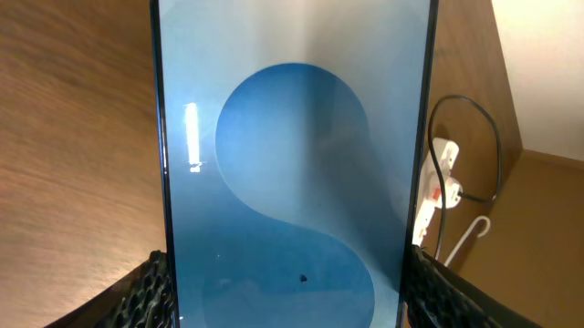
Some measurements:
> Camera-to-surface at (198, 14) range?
75 millimeters.
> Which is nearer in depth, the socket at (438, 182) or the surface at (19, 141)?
The surface at (19, 141).
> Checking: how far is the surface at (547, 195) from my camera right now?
746 millimeters.
